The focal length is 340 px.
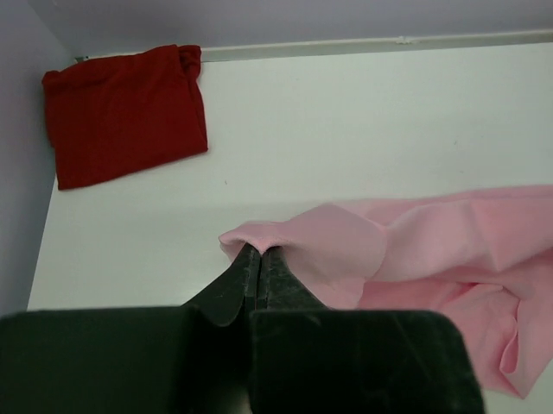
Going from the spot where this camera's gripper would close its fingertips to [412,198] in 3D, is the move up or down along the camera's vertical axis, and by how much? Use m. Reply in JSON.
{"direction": "up", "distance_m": 0.036}

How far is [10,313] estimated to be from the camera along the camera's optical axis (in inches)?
18.69

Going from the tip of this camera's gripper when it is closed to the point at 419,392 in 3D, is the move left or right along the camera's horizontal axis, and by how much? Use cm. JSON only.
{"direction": "right", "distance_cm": 1.8}

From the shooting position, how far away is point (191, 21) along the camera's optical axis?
570 millimetres

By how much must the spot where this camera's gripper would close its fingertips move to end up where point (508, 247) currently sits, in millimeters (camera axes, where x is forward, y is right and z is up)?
(249, 279, -26)

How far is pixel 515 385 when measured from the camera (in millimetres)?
396

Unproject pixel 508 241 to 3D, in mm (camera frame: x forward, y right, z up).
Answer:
(400, 274, -36)

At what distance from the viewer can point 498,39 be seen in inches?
23.37

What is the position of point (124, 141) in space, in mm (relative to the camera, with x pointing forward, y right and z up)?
(531, -243, 111)

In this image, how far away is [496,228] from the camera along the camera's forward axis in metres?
0.41

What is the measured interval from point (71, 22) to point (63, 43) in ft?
0.19

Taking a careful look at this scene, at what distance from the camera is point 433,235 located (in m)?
0.40

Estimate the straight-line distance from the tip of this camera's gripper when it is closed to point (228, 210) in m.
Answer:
0.36

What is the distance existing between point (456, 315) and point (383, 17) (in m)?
0.48

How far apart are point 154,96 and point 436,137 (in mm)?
460

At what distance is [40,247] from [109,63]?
0.32 m

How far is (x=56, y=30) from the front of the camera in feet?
1.91

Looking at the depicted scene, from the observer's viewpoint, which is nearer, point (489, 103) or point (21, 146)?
point (21, 146)

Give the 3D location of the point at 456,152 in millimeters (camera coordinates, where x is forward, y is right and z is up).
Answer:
(521, 276, 93)

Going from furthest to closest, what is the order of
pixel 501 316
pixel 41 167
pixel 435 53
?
pixel 435 53 > pixel 41 167 > pixel 501 316

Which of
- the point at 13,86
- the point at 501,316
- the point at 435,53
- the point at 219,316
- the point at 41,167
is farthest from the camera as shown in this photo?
the point at 435,53

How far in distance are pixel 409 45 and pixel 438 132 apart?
18.6cm

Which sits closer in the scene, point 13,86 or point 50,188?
point 13,86

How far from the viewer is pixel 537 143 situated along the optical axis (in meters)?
0.52

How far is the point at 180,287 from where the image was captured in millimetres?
470

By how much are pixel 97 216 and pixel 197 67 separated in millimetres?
299
